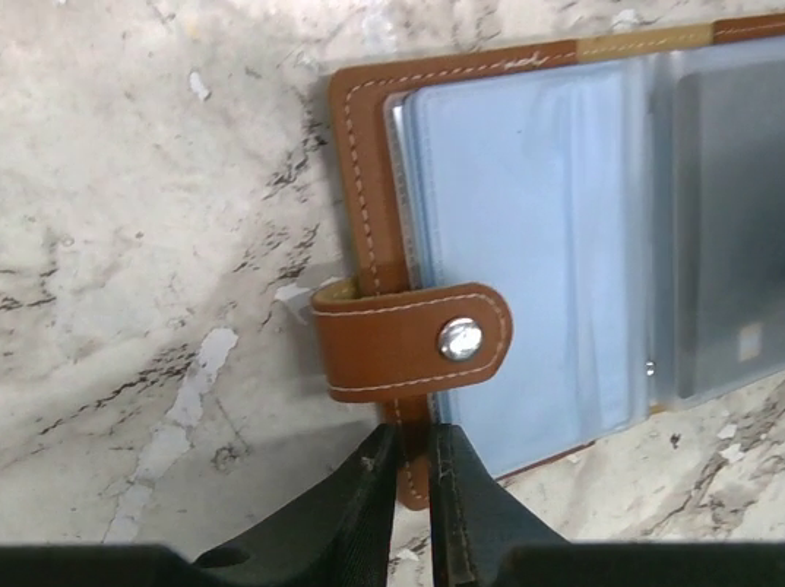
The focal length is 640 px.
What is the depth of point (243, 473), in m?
0.140
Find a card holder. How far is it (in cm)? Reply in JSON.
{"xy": [595, 175], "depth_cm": 14.4}
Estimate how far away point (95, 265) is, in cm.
11.5
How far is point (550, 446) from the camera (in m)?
0.163
